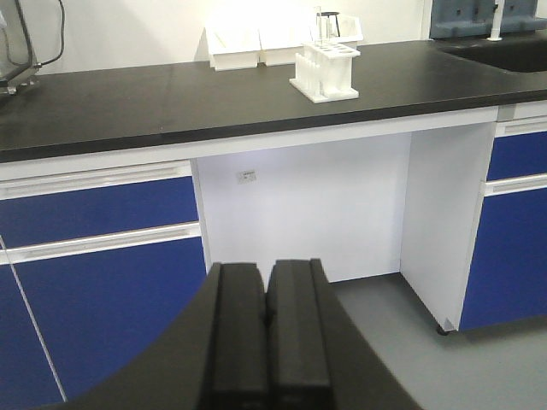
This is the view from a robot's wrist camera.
**Depth check: which is nearer the camera, the spot at pixel (259, 225) or the spot at pixel (168, 147)? Reply in plain English.**
Checking the spot at pixel (259, 225) against the spot at pixel (168, 147), the one with less depth is the spot at pixel (168, 147).

**Find the depth of the spot at pixel (122, 312). In metres, please. Reply in plain English.**
In this image, the depth of the spot at pixel (122, 312) is roughly 0.98 m.

**What's the distance from my viewpoint to the spot at pixel (308, 150), in metres? Reply in plain English.**
From where the picture was taken, the spot at pixel (308, 150) is about 1.29 m away.

**Depth to the spot at pixel (496, 275), please. In metres, please. Reply in plain English.**
The range from the camera to the spot at pixel (496, 275) is 1.12 m.

**How far does the spot at pixel (168, 147) sit from the spot at pixel (259, 225), in metres? Reply in plain English.**
The vector from the spot at pixel (259, 225) to the spot at pixel (168, 147) has a length of 0.61 m.

**Distance of the spot at pixel (399, 303) from the lens, in metres? Reply in plain English.**
From where the picture was taken, the spot at pixel (399, 303) is about 1.43 m away.

**Tell me if the spot at pixel (243, 225) is beyond 3 m from the camera. Answer yes or no.**
no

